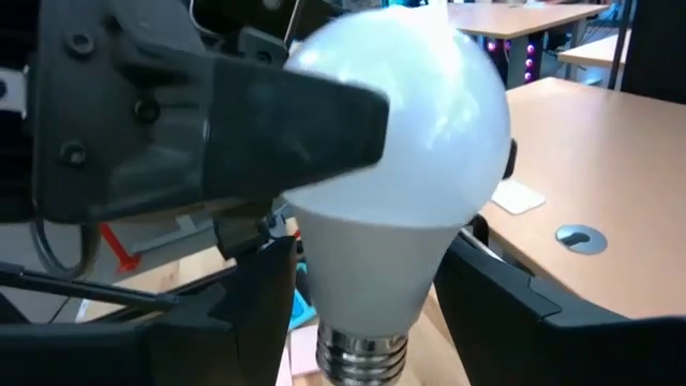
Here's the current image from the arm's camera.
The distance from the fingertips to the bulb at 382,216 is 2 inches.
